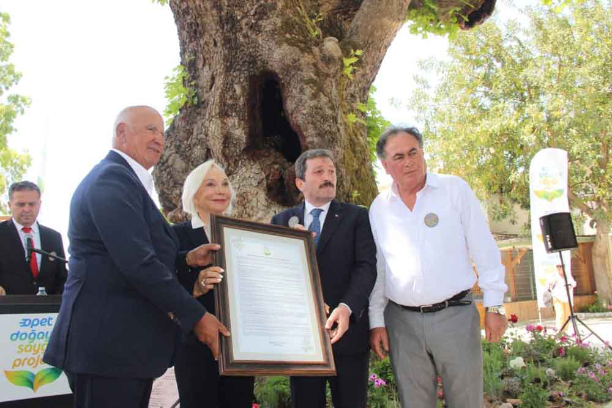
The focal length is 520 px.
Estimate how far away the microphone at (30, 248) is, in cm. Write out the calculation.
Edges: (26, 232), (33, 266)
Actual size across the view ≈ 31.9 cm
Apparent size = √((33 - 26)² + (266 - 232)²) = 35 px
Depth = focal length × actual size / apparent size = 520 × 31.9 / 35 = 473.9 cm
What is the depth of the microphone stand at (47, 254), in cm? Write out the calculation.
Edges: (27, 248), (68, 261)
Actual size across the view ≈ 31.1 cm
Apparent size = √((68 - 27)² + (261 - 248)²) = 43 px
Depth = focal length × actual size / apparent size = 520 × 31.1 / 43 = 376.1 cm
